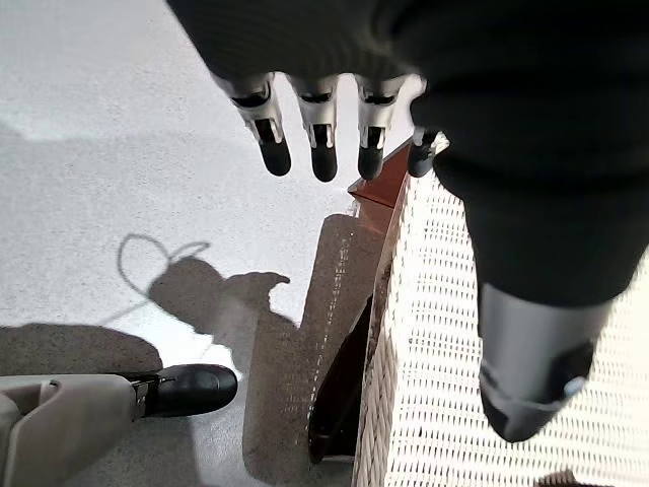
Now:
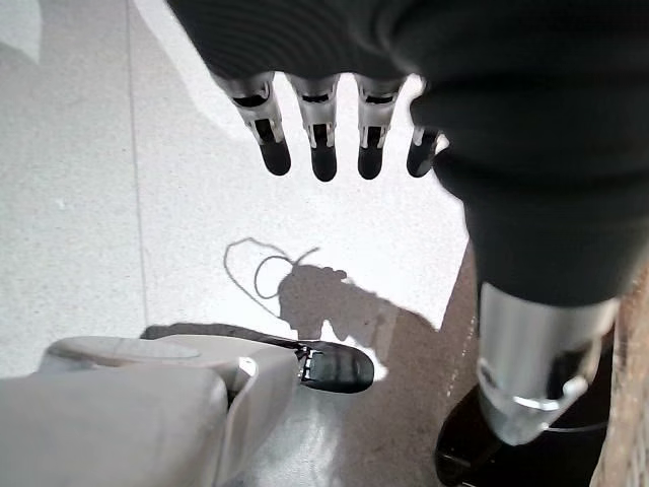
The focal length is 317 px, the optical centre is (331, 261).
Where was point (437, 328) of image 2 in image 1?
[299, 320]
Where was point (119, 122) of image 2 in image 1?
out of view
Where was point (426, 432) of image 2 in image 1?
[297, 420]
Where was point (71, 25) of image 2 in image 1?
out of view
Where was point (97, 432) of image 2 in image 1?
out of view
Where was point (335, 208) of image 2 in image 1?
[175, 215]
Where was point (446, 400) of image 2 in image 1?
[314, 385]
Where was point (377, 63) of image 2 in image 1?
on the gripper
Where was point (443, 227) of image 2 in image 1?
[294, 223]
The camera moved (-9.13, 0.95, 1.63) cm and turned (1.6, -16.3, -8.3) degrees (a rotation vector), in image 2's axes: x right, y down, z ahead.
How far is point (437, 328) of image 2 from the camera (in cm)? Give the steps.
In image 1: (299, 320)
Lens distortion: small
With the camera's turn undone = (299, 320) rotated by (-1.6, 16.3, 8.3) degrees = (381, 331)
Parallax in x = 381 - 437 = -56 px
Pixels from centre = 381 - 331 = 50 px
Depth = (focal length · move right - pixels from centre · move ahead) / parallax = (317 · (-9.13) - 50 · 1.63) / (-56) = (-2894.21 - 81.5) / (-56) = -2975.71 / (-56) = 53.1 cm
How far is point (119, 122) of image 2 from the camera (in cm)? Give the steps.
In image 1: out of view, so can't triangulate
Depth ≈ 53.9 cm
